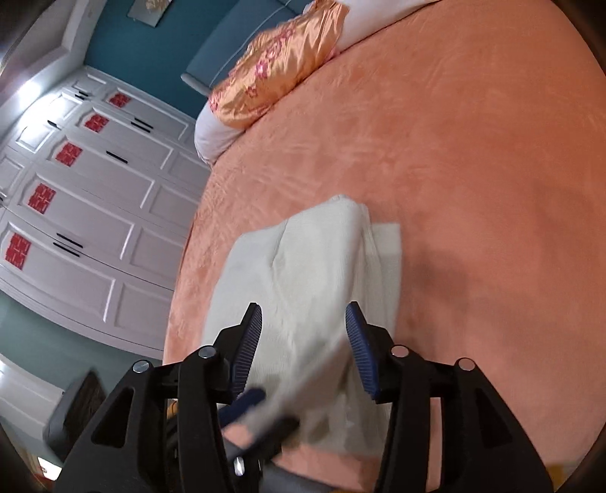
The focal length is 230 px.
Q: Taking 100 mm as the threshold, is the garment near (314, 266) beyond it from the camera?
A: yes
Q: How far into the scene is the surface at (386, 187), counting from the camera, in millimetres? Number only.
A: 247
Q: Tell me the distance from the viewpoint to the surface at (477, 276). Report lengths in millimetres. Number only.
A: 143
